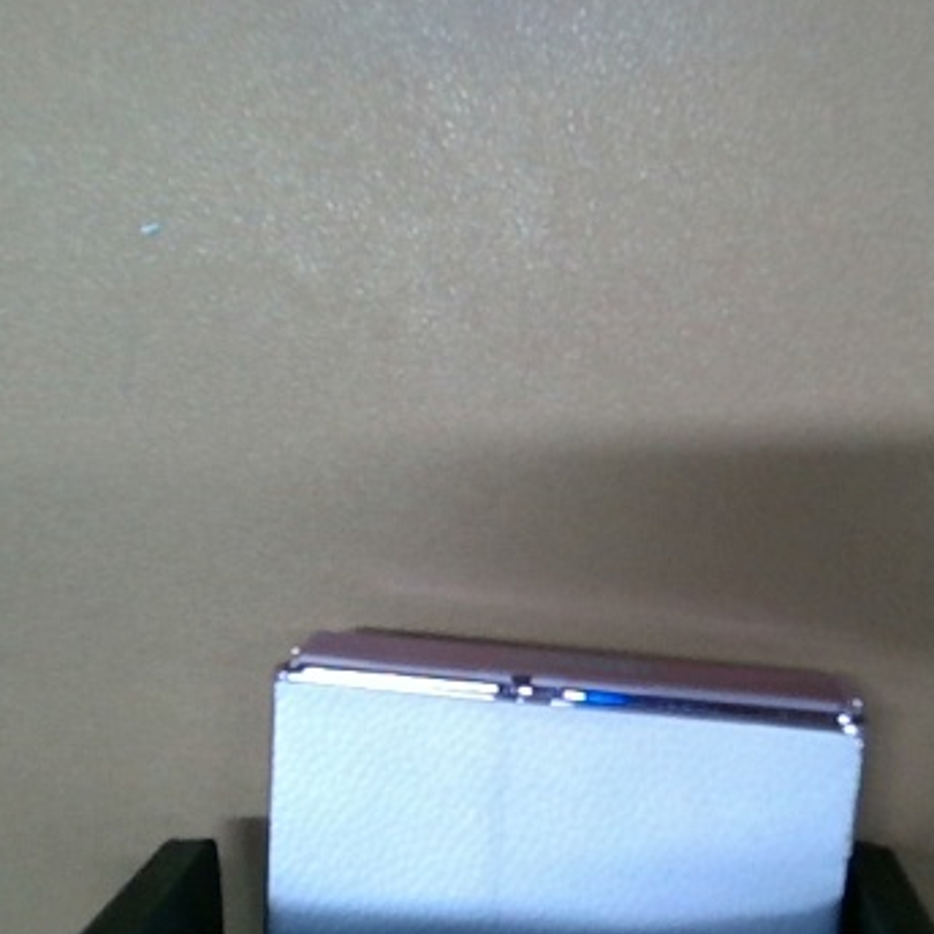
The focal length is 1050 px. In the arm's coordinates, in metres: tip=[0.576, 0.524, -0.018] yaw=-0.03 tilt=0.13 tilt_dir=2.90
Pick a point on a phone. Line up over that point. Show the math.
Phone: pixel (566, 908)
Going straight down, the gripper lands at: (540, 872)
Gap right in the picture ≈ 0.010 m
Gap up in the picture ≈ 0.012 m (measured parallel to the ground, though from here the point appears below the landing spot)
Picture right, in the arm's axes = (cos(yaw), sin(yaw)) = (cos(-0.03), sin(-0.03)) = (1.000, -0.030)
Picture up, in the arm's axes = (-sin(yaw), cos(yaw)) = (0.030, 1.000)
Move = gap right * picture right + gap up * picture up = 0.010 * (1.000, -0.030) + 0.012 * (0.030, 1.000) = (0.010, 0.012) m
Goal = tip + move = (0.576, 0.524) + (0.010, 0.012) = (0.586, 0.536) m
Length of the move = sqrt(0.010^2 + 0.012^2) = 0.016 m
Lined up before moving (within 0.02 m)? 0.016 < 0.02, so yes
